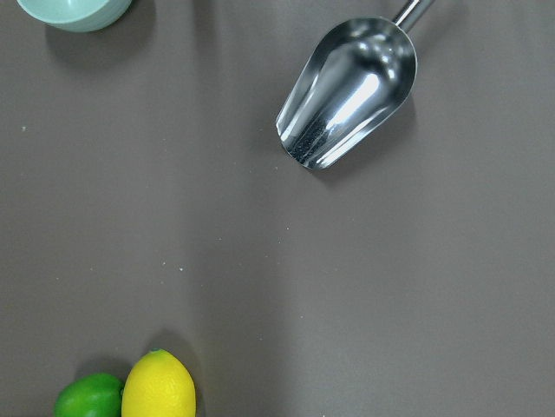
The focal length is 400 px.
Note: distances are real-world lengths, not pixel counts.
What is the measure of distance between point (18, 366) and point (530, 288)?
20.86 inches

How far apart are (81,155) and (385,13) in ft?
1.183

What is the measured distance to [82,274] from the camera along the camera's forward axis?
0.434 meters

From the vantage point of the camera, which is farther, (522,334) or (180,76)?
(180,76)

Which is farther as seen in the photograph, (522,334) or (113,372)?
(113,372)

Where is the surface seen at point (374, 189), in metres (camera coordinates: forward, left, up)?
(0.398, -0.095, 0.017)

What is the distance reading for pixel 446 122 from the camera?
1.292 ft

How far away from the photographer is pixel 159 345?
1.361 feet

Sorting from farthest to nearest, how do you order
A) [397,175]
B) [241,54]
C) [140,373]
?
1. [241,54]
2. [397,175]
3. [140,373]

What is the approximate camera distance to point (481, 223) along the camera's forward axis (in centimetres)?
38.1

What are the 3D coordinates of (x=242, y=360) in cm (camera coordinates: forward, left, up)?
(40.2, 3.6, -15.4)

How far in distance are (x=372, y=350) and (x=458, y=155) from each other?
0.674 feet

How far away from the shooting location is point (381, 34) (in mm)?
372

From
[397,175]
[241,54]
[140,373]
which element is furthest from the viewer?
[241,54]

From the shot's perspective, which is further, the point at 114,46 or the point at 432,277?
the point at 114,46

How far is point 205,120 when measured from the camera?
0.429 metres

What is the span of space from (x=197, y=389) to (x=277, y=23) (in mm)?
390

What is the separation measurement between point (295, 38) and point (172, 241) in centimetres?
25.0

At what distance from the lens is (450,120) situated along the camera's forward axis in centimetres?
39.3

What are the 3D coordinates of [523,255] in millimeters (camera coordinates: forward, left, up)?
(374, -229, -45)

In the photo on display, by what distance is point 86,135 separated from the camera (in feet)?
1.467

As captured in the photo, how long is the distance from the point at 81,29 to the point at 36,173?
0.166 m

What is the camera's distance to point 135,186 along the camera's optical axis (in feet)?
1.423
